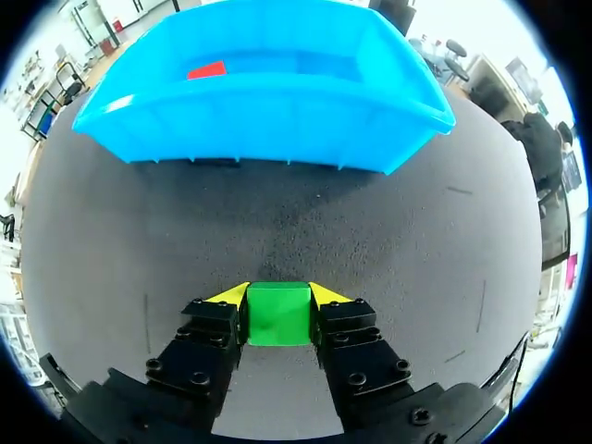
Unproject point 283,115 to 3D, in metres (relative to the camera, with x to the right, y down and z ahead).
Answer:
(-0.001, -0.045, 0.081)

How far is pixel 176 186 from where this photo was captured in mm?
125

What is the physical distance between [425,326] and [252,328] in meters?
0.13

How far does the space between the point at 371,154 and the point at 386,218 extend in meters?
0.04

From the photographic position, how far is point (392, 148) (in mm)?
95

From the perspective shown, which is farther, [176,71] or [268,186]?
[176,71]

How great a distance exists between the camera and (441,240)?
117 mm

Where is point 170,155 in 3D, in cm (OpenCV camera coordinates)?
(-8.4, -4.4, 12.2)

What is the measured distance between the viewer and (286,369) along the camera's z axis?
97mm

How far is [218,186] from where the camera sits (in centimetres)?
12.5

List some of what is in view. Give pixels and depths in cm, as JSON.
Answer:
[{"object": "green cube", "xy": [279, 315], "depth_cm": 8.4}, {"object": "red cube", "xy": [205, 70], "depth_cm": 11.1}, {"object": "box", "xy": [269, 121], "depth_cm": 8.6}]

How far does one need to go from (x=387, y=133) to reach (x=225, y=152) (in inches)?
3.81

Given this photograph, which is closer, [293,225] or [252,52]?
[293,225]

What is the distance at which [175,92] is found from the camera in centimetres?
6.0

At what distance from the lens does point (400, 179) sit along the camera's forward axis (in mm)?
127

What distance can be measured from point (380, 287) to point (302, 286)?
0.189 ft

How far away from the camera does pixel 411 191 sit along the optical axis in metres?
0.13

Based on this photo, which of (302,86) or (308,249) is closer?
(302,86)
